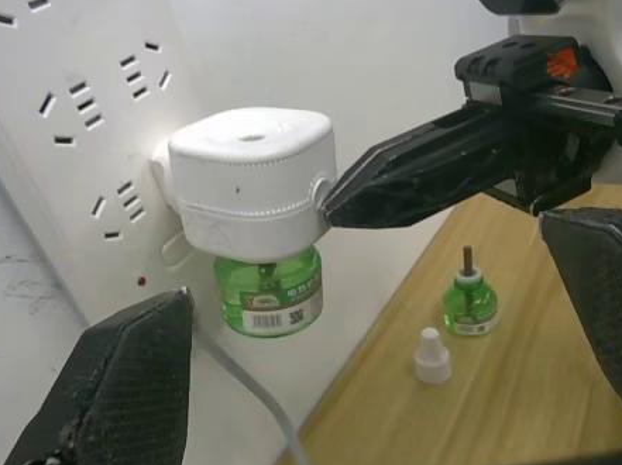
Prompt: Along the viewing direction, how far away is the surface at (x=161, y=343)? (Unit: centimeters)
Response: I'd say 9.0 centimeters.

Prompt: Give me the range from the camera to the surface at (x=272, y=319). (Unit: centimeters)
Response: 21.5 centimeters, roughly.

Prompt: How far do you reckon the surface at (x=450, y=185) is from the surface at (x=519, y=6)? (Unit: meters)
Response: It's about 0.065 meters.

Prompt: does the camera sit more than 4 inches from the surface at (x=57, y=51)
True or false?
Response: true

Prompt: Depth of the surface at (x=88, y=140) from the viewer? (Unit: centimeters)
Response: Its depth is about 22.0 centimeters.

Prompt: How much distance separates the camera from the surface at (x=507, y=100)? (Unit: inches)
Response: Estimated at 7.7 inches.

